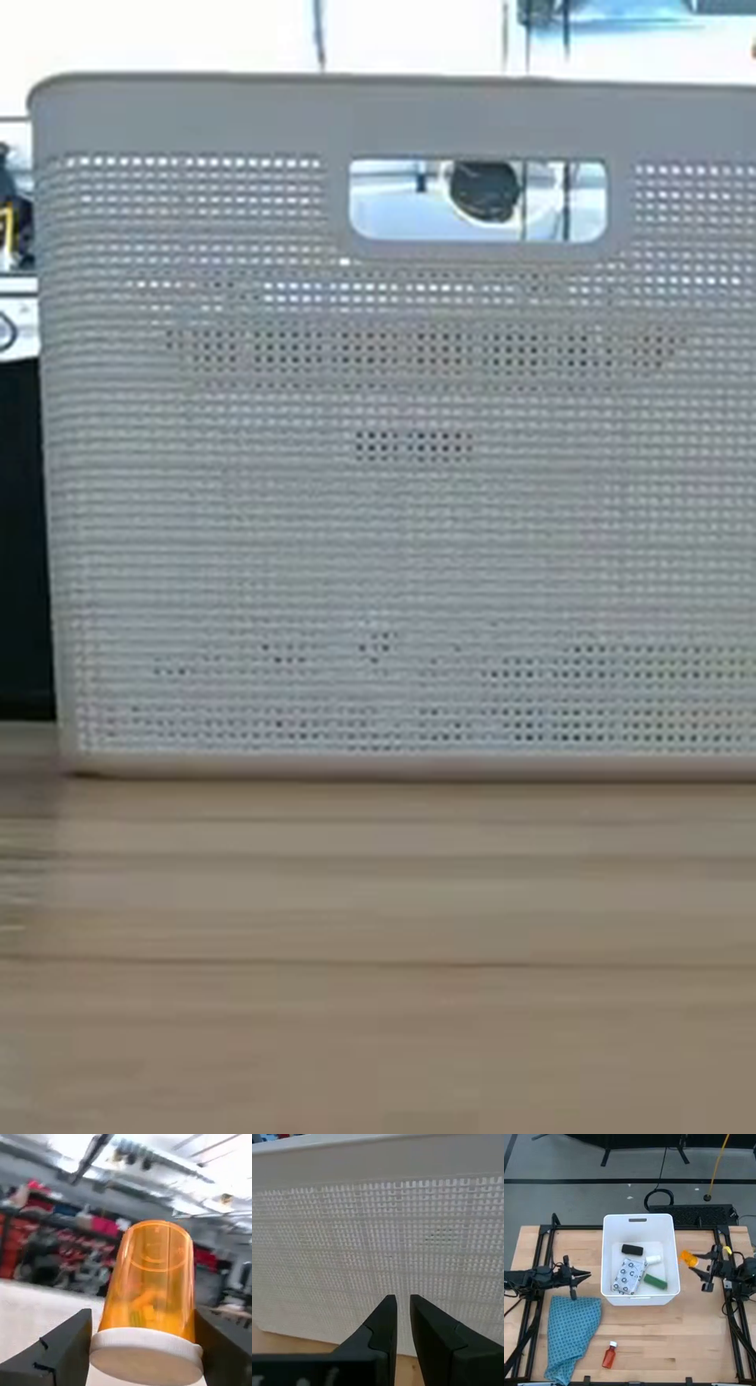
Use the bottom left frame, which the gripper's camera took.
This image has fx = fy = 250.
* **Euclidean distance to the bottle at <148, 1302> from fingertips:** 2 centimetres
